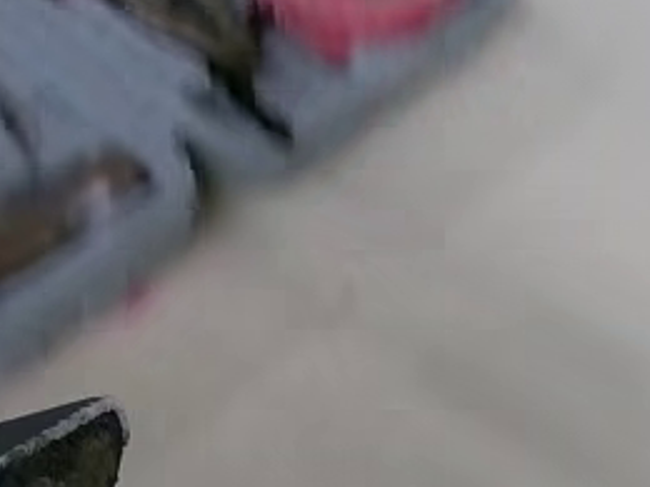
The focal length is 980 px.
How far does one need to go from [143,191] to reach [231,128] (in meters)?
0.032

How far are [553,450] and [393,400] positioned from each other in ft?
0.119

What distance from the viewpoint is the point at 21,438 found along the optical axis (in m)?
0.080

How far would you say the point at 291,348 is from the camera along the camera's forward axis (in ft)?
0.724

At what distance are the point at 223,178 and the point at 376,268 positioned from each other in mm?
45

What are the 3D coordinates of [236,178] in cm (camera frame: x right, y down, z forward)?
(-2.2, -1.5, 25.0)

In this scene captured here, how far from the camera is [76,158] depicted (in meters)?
0.244

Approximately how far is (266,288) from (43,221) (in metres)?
0.052

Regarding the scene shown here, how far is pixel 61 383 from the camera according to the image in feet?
0.695

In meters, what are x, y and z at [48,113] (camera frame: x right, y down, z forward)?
(-0.068, -0.031, 0.252)

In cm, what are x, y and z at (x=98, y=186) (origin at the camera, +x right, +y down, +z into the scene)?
(-5.2, -1.3, 23.1)

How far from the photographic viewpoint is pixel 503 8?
0.295 metres

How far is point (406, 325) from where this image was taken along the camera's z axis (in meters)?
0.227

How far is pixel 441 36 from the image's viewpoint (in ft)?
0.899

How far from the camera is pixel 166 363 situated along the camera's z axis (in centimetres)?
21.7

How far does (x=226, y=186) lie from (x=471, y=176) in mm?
63

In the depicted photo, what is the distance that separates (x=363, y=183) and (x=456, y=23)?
5.7cm

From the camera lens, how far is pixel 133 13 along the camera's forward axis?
277mm
